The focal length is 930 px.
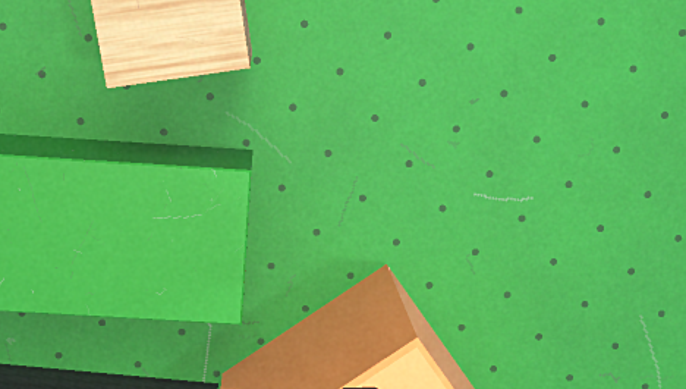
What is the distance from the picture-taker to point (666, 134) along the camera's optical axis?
23.9cm

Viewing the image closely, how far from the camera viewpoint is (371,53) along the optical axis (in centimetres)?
22.8

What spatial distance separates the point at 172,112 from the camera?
0.745 ft

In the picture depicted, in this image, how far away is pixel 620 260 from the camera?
0.246m

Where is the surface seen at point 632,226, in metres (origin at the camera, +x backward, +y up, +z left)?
(-0.244, -0.008, -0.074)

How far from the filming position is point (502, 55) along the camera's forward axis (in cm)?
23.1

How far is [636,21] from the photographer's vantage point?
9.11 inches

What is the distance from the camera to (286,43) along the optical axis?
0.225m

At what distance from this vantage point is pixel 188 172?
0.672ft

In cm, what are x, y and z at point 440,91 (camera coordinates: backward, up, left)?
(-23.1, 2.5, -2.4)

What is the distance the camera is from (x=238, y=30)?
18.6 cm
